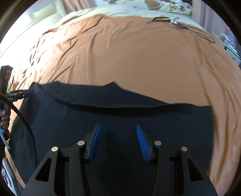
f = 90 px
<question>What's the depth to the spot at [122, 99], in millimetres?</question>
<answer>191 millimetres</answer>
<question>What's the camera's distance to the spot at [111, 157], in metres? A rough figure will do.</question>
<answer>0.15 metres</answer>
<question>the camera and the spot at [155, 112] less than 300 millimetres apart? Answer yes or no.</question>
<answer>yes</answer>
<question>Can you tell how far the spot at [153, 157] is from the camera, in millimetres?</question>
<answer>68 millimetres</answer>
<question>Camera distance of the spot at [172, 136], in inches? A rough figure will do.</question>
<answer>6 inches</answer>
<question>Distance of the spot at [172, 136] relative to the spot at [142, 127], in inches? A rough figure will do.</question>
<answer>3 inches</answer>
